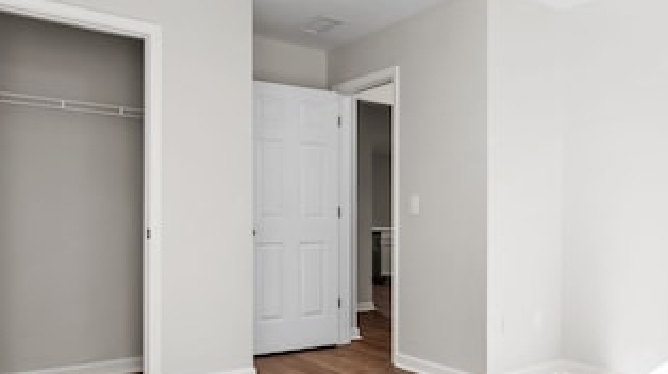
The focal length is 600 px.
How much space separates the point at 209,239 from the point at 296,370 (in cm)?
114

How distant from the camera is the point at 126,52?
4.62m

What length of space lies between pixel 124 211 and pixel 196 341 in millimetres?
1157

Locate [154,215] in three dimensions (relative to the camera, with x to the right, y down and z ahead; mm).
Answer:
(-1022, 182, 3866)

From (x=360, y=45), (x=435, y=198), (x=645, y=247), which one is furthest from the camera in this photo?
(x=360, y=45)

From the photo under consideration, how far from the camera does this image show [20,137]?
14.0ft

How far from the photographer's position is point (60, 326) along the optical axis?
4.30 metres

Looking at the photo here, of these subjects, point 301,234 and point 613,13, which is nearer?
point 613,13

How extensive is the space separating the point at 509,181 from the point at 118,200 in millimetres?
2687

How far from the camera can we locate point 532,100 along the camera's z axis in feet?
12.9

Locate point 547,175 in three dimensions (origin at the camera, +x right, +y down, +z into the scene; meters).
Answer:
(1.48, -0.09, 4.00)

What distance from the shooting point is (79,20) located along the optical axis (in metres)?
3.79

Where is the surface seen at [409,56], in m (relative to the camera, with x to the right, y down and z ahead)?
(0.57, -0.94, 4.40)

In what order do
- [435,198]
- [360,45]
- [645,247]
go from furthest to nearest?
[360,45] → [435,198] → [645,247]

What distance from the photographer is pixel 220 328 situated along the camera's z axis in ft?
13.2

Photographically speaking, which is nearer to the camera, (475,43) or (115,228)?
(475,43)

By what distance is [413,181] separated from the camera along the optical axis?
4290 mm

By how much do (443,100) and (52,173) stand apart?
2578mm

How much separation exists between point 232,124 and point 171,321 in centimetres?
129

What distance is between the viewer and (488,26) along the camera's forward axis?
146 inches

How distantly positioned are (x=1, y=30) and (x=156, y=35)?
1.04 metres

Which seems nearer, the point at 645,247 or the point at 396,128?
the point at 645,247

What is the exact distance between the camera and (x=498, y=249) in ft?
12.1
